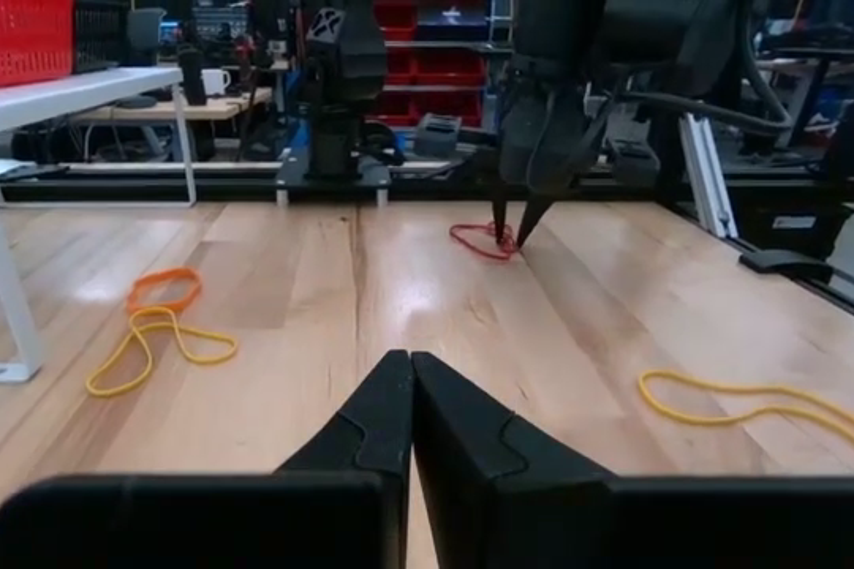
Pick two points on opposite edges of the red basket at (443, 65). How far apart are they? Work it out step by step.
True size ≈ 48.0 cm
Edges: (415, 67), (483, 67)
Size in pixels = 483 − 415 = 68 px
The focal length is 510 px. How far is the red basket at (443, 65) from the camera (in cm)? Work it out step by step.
Depth = focal length × true size / size in pixels = 510 × 48.0 / 68 = 360.0 cm
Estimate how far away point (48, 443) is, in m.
0.23
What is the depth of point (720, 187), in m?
0.49
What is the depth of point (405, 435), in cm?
7.1
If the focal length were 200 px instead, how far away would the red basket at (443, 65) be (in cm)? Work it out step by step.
Depth = focal length × true size / size in pixels = 200 × 48.0 / 68 = 141.2 cm
